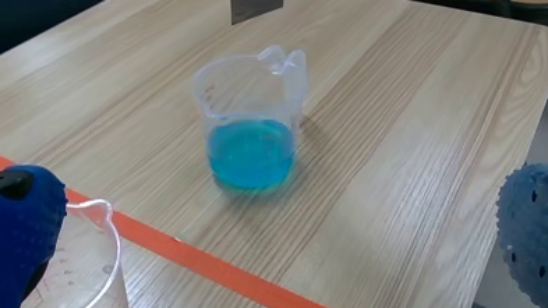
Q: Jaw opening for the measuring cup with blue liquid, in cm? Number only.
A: 7.7
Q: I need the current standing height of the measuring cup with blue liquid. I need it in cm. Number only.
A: 8.1
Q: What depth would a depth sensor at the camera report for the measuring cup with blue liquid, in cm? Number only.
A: 50.0
